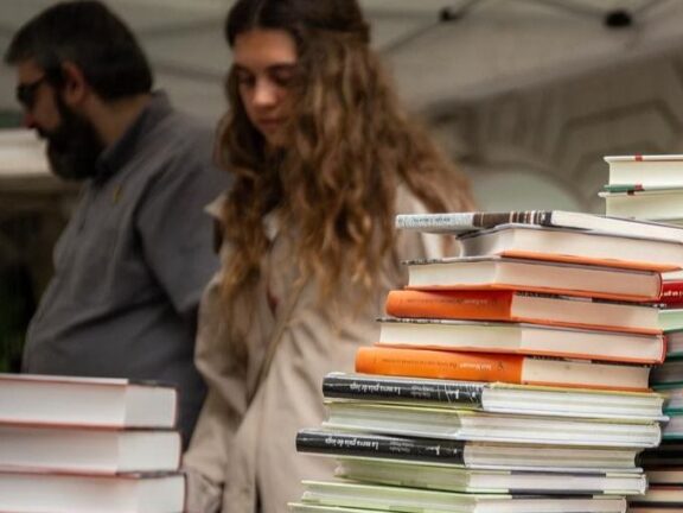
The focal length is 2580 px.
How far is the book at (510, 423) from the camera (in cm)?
196.8
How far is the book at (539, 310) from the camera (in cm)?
199.1
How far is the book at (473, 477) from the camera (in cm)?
196.7
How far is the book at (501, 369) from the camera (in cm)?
198.8
